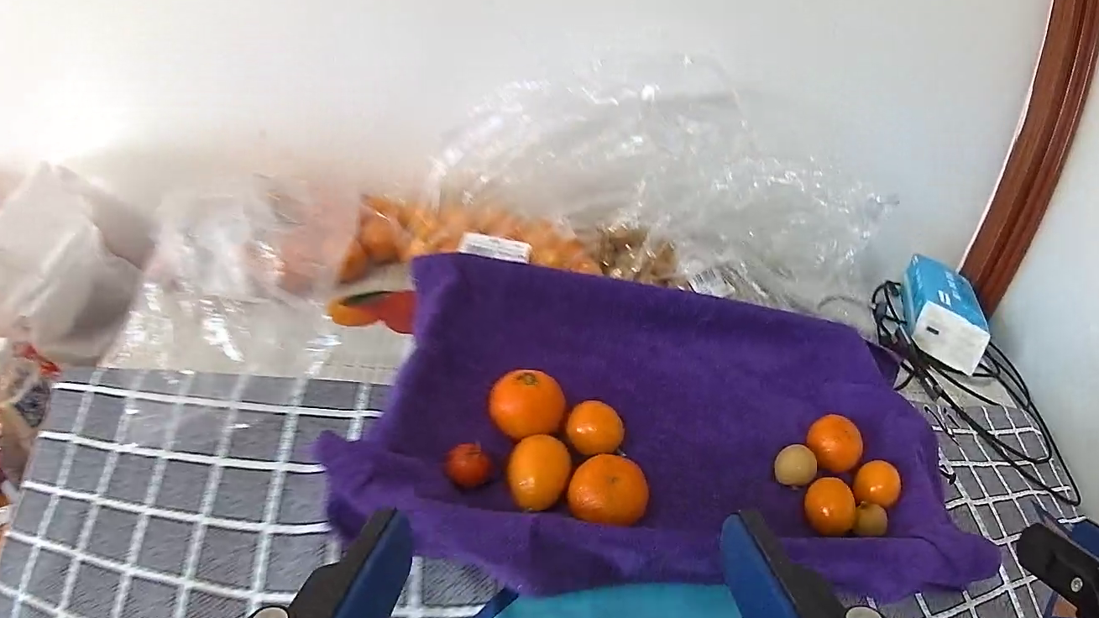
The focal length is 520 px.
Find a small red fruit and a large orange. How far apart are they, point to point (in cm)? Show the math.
Small red fruit: pixel (465, 463), depth ≈ 25.8 cm
Large orange: pixel (609, 493), depth ≈ 24.8 cm
Difference across the image ≈ 7.4 cm
Depth difference = 25.8 − 24.8 = 1.0 cm
Distance = √(difference across the image² + depth difference²) = √(7.4² + 1.0²) = 7.5 cm
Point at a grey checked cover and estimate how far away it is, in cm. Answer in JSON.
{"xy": [171, 504], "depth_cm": 22.3}
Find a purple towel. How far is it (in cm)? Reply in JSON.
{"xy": [712, 383], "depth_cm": 35.6}
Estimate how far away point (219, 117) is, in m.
0.37
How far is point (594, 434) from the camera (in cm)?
28.1
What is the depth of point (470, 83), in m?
0.40
